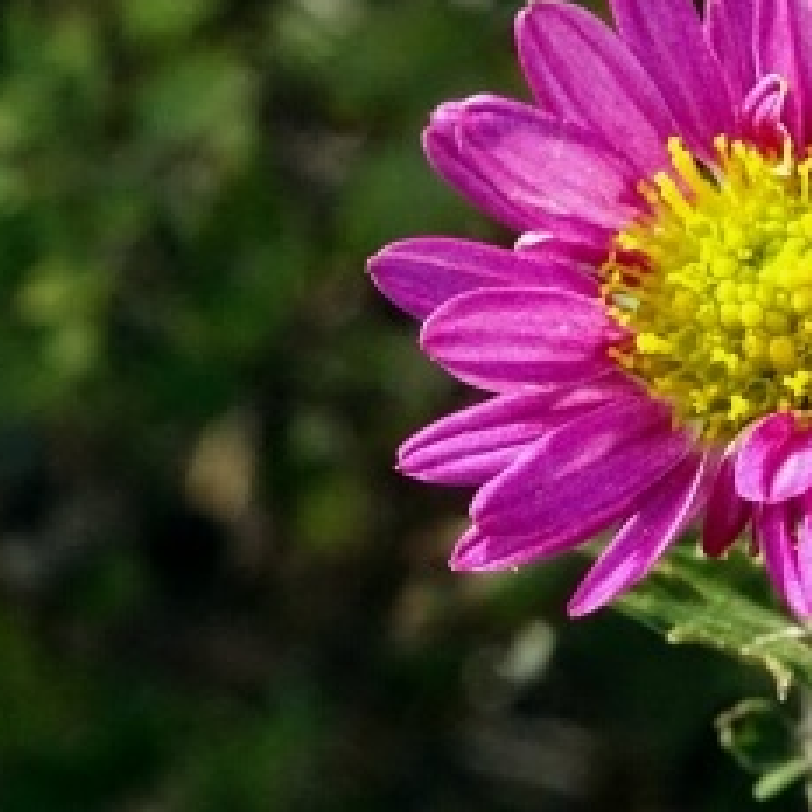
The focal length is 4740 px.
Q1. how far apart the yellow disc floret located at (764, 285) and the pink petal located at (463, 271)
A1. 1.7 cm.

